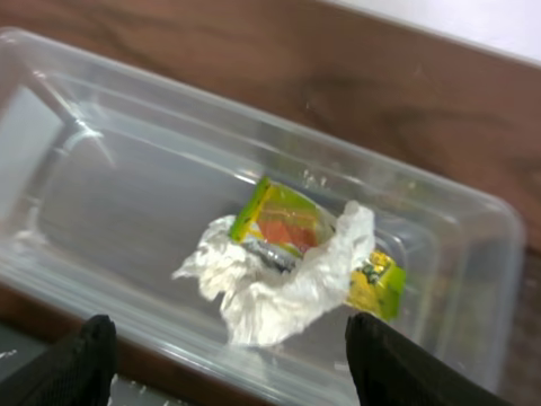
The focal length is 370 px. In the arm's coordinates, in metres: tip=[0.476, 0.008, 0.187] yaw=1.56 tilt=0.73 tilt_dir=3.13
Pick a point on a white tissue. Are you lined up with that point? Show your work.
White tissue: pixel (274, 303)
Where the gripper would land if lowered vertically: (224, 317)
Error right in the picture ≈ 0.032 m
Error up in the picture ≈ 0.008 m
Picture right, in the arm's axes = (cos(yaw), sin(yaw)) = (cos(1.56), sin(1.56)) = (0.011, 1.000)
Picture up, in the arm's axes = (-sin(yaw), cos(yaw)) = (-1.000, 0.011)
Move = error right × picture right + error up × picture up = 0.032 × (0.011, 1.000) + 0.008 × (-1.000, 0.011) = (-0.008, 0.032) m
Target = tip + move = (0.476, 0.008) + (-0.008, 0.032) = (0.468, 0.040) m
Distance to move = √((-0.008)² + 0.032²) = 0.033 m
Lined up (within 0.02 m)? 0.033 ≥ 0.02, so no
